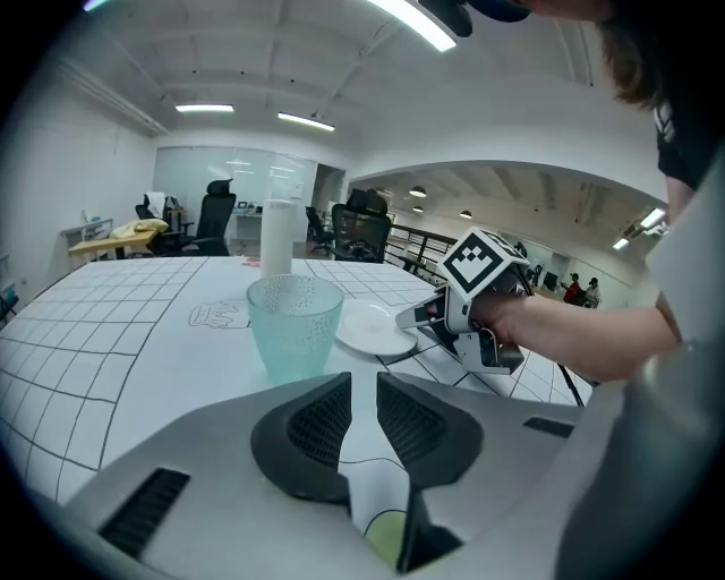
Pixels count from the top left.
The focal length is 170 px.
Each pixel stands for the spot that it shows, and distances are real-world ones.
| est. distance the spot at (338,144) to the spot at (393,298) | 5.57 m |
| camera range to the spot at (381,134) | 3.40 m |
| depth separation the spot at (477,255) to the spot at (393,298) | 0.26 m |
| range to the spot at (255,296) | 0.13 m |
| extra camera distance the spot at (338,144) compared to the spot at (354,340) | 3.79 m |
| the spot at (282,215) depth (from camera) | 0.27 m |
